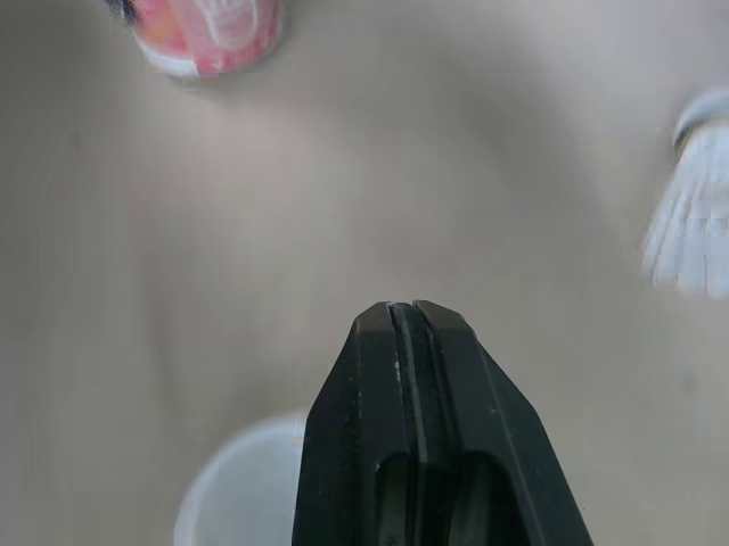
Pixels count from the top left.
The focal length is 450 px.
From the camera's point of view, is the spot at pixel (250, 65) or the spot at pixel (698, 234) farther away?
the spot at pixel (250, 65)

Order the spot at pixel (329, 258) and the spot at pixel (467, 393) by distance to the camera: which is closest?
the spot at pixel (467, 393)

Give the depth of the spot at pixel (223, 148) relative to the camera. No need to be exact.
17 centimetres

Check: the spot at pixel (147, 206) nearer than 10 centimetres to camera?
no

